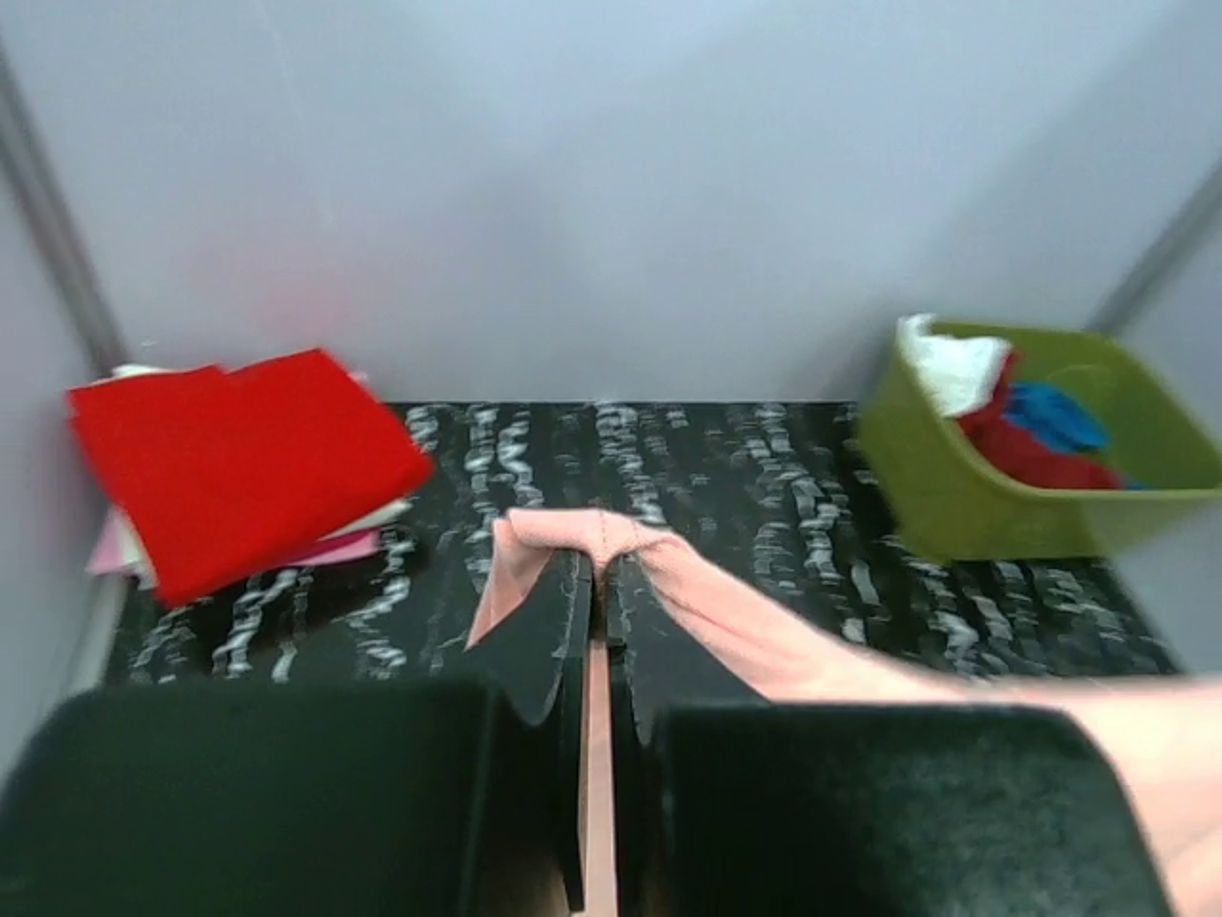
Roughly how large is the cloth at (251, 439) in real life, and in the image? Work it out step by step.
Real size ≈ 23.6 cm
Edge pixels: (117, 504), (362, 387)
Size in the image = √((362 - 117)² + (504 - 387)²) = 272 px
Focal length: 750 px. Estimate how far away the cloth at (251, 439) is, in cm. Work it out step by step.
Distance from the camera = focal length · real size / size in the image = 750 · 23.6 / 272 = 65.1 cm
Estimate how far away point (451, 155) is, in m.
0.665
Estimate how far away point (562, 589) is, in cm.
11.2
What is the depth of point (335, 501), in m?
0.678
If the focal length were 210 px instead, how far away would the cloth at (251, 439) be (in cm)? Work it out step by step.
Distance from the camera = focal length · real size / size in the image = 210 · 23.6 / 272 = 18.2 cm
